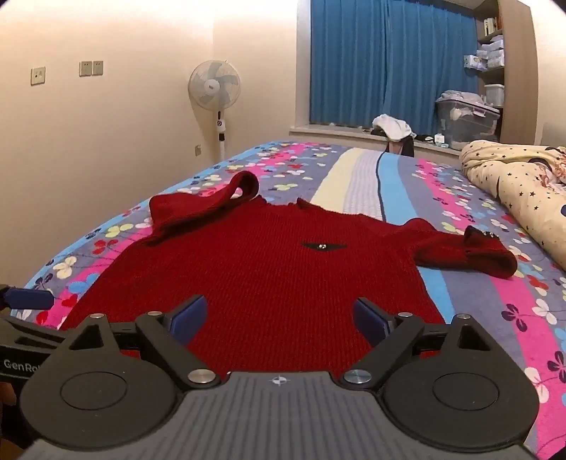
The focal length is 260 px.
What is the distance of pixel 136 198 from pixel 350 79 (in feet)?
7.60

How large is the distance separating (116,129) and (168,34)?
34.29 inches

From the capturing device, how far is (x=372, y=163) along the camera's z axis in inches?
48.89

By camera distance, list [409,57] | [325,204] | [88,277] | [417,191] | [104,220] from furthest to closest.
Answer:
[409,57] > [104,220] > [417,191] > [325,204] > [88,277]

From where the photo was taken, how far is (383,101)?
2.35 metres

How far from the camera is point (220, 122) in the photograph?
2075 millimetres

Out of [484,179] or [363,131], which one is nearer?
[484,179]

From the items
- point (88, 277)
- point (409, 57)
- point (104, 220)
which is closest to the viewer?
point (88, 277)

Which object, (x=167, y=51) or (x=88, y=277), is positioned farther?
(x=167, y=51)

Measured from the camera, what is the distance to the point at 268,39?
183.3cm

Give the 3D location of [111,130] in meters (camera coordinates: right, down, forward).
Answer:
(-1.026, -0.641, 1.276)

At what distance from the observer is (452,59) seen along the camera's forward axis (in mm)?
1884

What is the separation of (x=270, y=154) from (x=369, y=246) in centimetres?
95.5

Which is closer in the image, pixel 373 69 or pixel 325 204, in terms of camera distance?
pixel 325 204

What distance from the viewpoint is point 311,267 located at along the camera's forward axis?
41.1 cm

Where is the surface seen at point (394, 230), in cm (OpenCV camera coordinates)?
(24.1, -1.2, 52.8)

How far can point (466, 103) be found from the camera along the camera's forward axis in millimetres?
1637

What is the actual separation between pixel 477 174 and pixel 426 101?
1654 millimetres

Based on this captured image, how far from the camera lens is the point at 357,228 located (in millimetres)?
536

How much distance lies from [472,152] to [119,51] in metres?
2.13

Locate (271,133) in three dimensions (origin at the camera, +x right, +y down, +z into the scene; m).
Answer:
(-0.081, -0.900, 2.220)

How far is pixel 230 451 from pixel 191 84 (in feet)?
7.58

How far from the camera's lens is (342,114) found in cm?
254.7
